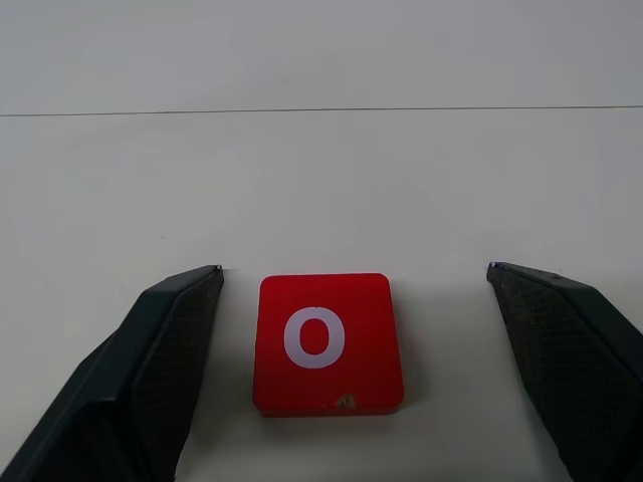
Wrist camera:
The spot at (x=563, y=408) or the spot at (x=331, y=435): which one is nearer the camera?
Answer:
It looks like the spot at (x=563, y=408) is nearer.
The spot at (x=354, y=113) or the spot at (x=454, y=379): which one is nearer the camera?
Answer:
It looks like the spot at (x=454, y=379) is nearer.
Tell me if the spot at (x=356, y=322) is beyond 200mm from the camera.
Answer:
No
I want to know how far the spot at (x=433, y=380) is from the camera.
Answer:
Depth: 98mm.
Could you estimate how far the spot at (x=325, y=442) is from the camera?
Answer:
Looks like 92mm.
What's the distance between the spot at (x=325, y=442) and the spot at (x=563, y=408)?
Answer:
roughly 50mm
